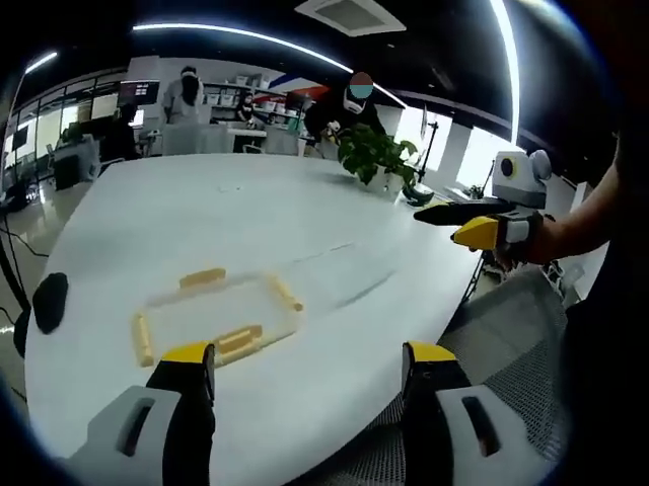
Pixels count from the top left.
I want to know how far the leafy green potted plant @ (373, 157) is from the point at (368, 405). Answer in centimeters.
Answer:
The direct distance between the leafy green potted plant @ (373, 157) and the point at (368, 405) works out to 83.0 centimeters.
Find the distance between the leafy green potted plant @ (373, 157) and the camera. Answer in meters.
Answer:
Along the camera's viewing axis, the leafy green potted plant @ (373, 157) is 0.793 meters out.
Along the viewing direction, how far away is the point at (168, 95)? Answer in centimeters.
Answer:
The point at (168, 95) sits 150.2 centimeters from the camera.
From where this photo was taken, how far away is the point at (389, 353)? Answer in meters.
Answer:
Seen from the camera, the point at (389, 353) lies at a depth of 0.230 meters.
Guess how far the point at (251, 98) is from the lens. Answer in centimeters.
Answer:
Relative to the camera, the point at (251, 98) sits at a depth of 412.8 centimeters.
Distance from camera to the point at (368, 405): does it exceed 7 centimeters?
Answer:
Yes
